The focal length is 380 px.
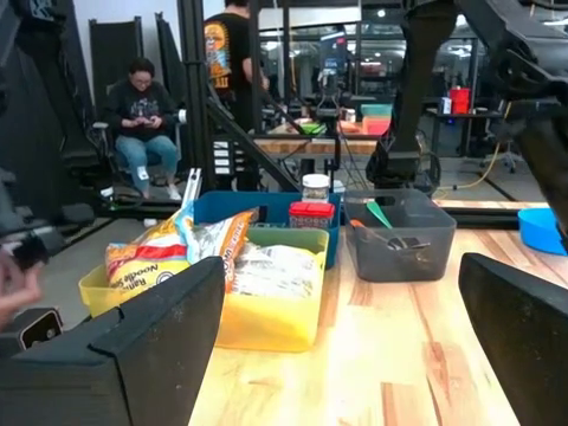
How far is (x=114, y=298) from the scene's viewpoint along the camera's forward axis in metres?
0.378

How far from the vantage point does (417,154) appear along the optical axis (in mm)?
655

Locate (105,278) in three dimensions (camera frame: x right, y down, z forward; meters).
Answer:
(-0.191, 0.071, 0.433)

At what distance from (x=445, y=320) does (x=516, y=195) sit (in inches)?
124.49

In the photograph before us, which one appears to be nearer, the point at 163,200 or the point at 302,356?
the point at 302,356

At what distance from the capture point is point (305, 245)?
1.732ft

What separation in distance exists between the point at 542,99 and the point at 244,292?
31.6 cm

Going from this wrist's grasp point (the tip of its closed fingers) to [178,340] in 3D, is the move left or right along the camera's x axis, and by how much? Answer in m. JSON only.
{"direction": "left", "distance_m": 0.041}

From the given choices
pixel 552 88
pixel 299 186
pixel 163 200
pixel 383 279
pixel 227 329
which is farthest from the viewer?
pixel 163 200

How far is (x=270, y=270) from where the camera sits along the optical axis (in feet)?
1.247

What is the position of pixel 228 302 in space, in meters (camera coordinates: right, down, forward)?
(-0.051, 0.084, 0.369)

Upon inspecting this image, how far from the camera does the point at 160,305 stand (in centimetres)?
7.7

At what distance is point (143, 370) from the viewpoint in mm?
68

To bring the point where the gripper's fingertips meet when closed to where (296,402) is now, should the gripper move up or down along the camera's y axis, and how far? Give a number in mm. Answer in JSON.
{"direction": "down", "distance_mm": 146}

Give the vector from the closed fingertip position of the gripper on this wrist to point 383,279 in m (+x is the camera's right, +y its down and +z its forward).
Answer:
(0.115, 0.072, 0.400)

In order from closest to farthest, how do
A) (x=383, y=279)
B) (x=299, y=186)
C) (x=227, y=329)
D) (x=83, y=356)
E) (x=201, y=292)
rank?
(x=83, y=356), (x=201, y=292), (x=227, y=329), (x=383, y=279), (x=299, y=186)

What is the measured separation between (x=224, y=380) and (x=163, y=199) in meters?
0.548

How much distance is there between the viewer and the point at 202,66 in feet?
2.297

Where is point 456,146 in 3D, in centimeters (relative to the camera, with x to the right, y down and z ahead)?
(174.5, -67.6, 376.6)

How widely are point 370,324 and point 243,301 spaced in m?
0.160

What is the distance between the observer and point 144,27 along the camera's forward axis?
323.6 centimetres

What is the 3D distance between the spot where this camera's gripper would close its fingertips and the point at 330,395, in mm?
271

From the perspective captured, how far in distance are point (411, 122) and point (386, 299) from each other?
0.306 meters

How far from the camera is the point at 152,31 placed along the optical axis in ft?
10.658

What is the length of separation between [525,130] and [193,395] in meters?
0.351

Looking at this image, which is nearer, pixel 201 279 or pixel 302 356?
pixel 201 279

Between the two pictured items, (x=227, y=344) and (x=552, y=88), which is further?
(x=227, y=344)
